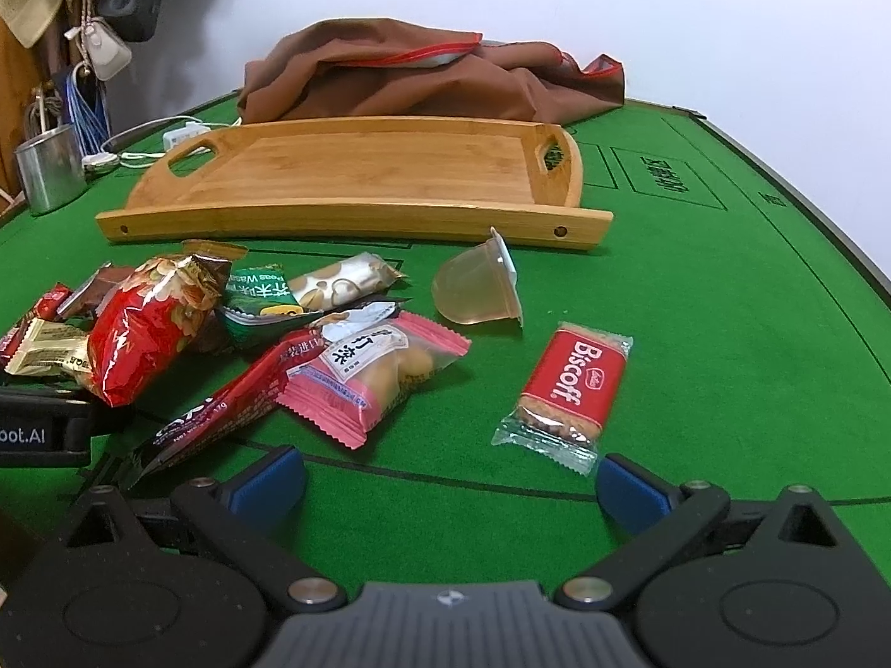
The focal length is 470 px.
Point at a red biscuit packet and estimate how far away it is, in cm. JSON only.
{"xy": [368, 370], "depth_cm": 16.7}
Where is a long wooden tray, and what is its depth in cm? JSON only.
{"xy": [371, 177], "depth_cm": 36.4}
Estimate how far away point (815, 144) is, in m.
0.760
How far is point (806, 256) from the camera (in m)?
0.322
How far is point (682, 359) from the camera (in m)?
0.214
